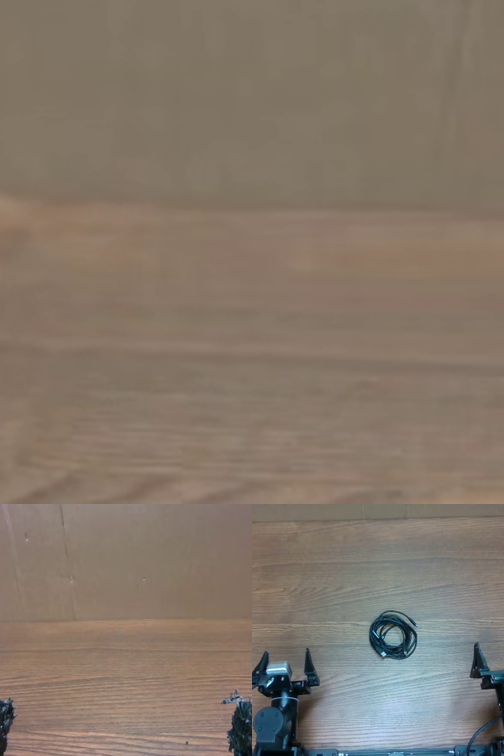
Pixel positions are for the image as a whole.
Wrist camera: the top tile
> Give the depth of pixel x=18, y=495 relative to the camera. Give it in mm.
382 millimetres
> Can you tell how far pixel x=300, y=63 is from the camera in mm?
608 millimetres
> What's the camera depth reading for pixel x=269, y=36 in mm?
600 millimetres
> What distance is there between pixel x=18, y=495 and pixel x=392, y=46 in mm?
334 millimetres
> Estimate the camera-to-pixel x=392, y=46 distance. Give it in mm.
609 millimetres
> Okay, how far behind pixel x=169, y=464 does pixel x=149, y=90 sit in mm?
199 millimetres
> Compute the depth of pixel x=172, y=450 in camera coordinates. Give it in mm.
414 millimetres
